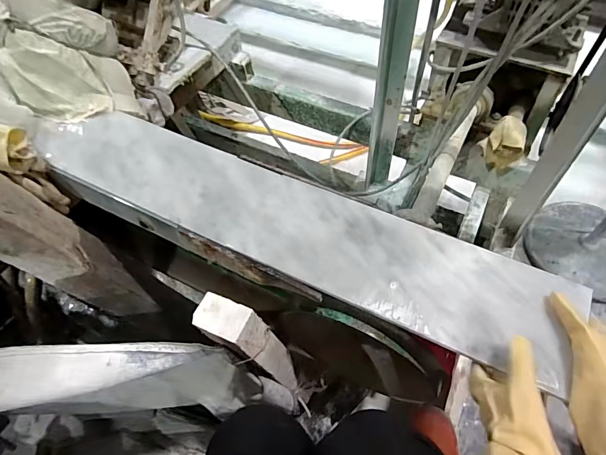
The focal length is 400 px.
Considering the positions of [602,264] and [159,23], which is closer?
[159,23]

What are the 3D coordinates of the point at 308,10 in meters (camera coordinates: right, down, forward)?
(0.038, -1.269, 2.324)

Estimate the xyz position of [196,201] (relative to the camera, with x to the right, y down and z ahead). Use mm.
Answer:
(-160, -40, 616)

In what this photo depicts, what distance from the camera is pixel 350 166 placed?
1601 mm

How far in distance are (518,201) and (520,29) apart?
1.363 feet

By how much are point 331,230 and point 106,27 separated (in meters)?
0.57

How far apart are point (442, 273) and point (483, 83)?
387 mm

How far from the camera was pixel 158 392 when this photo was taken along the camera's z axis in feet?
2.66

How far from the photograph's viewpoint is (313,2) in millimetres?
2315

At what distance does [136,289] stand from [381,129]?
649 millimetres

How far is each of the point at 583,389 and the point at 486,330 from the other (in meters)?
0.11

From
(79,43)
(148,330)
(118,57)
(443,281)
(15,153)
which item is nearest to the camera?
(443,281)

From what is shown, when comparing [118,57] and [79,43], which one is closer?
[79,43]

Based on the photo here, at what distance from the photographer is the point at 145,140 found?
2.297ft

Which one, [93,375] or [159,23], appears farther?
[159,23]

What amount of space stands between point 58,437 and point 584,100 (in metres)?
1.40

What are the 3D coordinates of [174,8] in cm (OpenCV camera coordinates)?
(-26.3, -45.2, 83.8)

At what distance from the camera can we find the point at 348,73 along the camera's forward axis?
2.06 m

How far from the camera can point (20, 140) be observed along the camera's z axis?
2.057 ft

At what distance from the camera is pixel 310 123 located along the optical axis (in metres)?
1.22

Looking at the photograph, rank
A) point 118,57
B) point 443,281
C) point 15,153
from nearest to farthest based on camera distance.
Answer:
point 443,281 → point 15,153 → point 118,57

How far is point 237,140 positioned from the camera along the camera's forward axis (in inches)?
60.31

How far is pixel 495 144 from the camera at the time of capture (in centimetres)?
86.6
